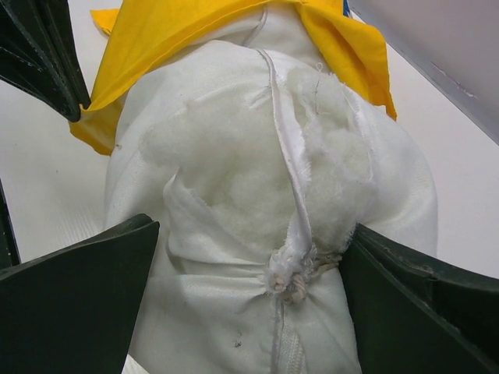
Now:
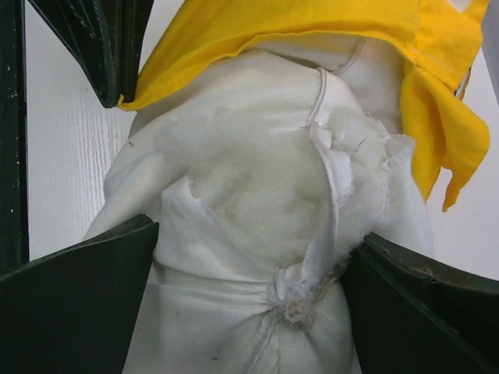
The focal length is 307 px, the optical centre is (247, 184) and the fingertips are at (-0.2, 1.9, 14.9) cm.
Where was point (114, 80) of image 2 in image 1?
[68, 93]
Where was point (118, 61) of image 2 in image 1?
[64, 77]
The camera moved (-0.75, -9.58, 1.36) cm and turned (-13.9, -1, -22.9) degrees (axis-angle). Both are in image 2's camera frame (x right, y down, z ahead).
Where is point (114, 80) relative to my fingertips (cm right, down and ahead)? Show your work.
In image 1: (68, 93)
Lens distortion: small
Corrected for the turn = (68, 93) rotated by (13.9, 1, 22.9) degrees = (122, -67)
Parallax in y = -67 - 80 = -147 px
Pixels from centre = -67 - 184 = -251 px
Depth = (focal length * move down - pixels from centre * move ahead) / parallax = (307 * (-9.58) - (-251) * 1.36) / (-147) = (-2941.06 - (-341.36)) / (-147) = -2599.7 / (-147) = 17.7 cm
Right of the camera: about -7.8 cm
Down from the camera: about -6.1 cm
Offset = (right, down, depth) - fingertips = (-7.8, -6.1, 17.7) - (-0.2, 1.9, 14.9) = (-7.6, -8.0, 2.8) cm
If I closed now, would that point be between the fingertips? no
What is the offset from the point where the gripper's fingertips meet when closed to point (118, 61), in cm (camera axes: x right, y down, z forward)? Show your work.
In image 1: (64, 77)
Lens distortion: small
Corrected for the turn = (64, 77) rotated by (13.9, 1, 22.9) degrees = (123, -89)
Parallax in y = -89 - 61 = -150 px
Pixels from centre = -89 - 184 = -273 px
Depth = (focal length * move down - pixels from centre * move ahead) / parallax = (307 * (-9.58) - (-273) * 1.36) / (-150) = (-2941.06 - (-371.28)) / (-150) = -2569.78 / (-150) = 17.1 cm
Right of the camera: about -7.3 cm
Down from the camera: about -7.0 cm
Offset = (right, down, depth) - fingertips = (-7.3, -7.0, 17.1) - (-0.2, 1.9, 14.9) = (-7.1, -8.9, 2.2) cm
If I closed now, would that point be between the fingertips? no
